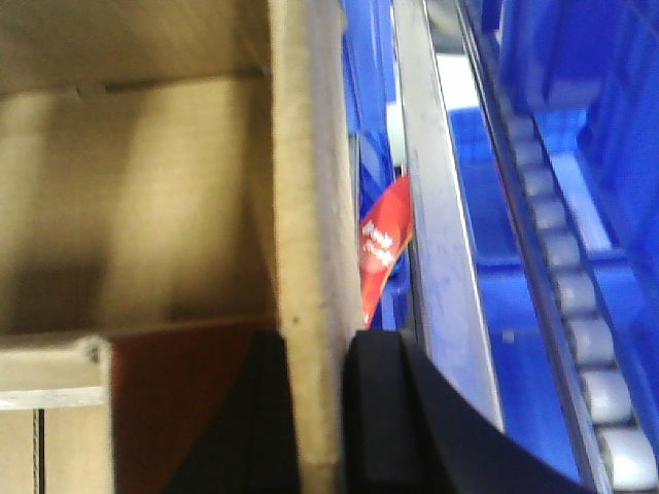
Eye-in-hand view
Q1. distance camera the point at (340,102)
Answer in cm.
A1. It's roughly 14.6 centimetres from the lens.

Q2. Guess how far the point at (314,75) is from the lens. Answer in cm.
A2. The camera is 10.4 centimetres from the point at (314,75).

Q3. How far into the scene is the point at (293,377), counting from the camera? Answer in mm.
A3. That's 81 millimetres.

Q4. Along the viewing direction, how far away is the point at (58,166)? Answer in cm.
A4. The camera is 31.1 centimetres from the point at (58,166).

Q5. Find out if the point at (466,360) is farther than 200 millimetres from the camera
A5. Yes.

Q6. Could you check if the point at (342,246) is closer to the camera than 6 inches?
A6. Yes.

